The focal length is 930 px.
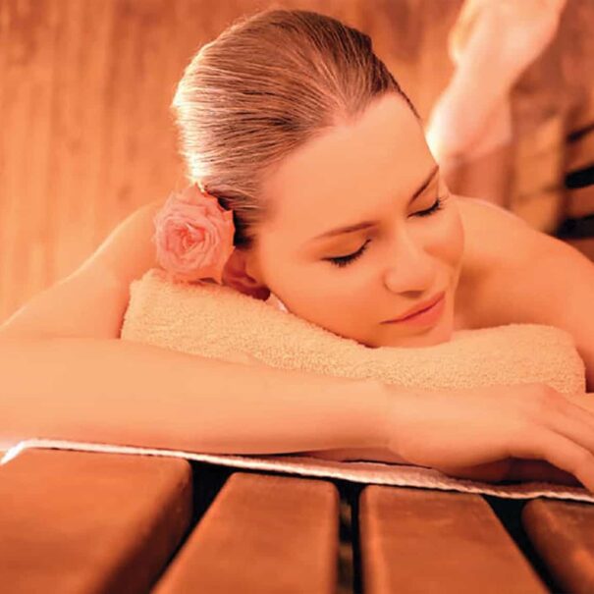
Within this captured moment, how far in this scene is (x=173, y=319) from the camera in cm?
107

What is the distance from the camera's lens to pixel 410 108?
45.6 inches

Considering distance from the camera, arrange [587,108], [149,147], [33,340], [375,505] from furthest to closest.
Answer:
[149,147]
[587,108]
[33,340]
[375,505]

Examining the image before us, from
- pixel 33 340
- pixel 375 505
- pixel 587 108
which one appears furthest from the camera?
pixel 587 108

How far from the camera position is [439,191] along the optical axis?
3.75 feet

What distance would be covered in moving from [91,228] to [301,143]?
6.04ft

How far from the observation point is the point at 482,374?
101cm

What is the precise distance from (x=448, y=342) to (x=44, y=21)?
2.15 metres

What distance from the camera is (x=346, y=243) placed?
3.48ft

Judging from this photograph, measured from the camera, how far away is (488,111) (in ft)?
7.92

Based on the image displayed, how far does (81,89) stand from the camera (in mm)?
2807

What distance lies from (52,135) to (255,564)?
244cm

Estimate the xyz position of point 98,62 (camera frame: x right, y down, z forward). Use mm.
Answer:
(-598, -708, 2816)

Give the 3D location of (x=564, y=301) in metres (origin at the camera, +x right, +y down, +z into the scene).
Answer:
(0.35, 0.01, 1.23)

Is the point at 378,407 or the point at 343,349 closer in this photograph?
the point at 378,407

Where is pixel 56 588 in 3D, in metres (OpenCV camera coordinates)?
(-0.12, 0.15, 0.47)

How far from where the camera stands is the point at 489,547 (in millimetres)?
622

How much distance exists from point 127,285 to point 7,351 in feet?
0.83

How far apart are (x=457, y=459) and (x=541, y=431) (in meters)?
0.08

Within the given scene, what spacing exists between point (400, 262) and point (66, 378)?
0.39 m

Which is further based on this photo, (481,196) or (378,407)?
(481,196)

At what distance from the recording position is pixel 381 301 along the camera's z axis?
108 centimetres

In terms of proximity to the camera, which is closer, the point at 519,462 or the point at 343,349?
the point at 519,462
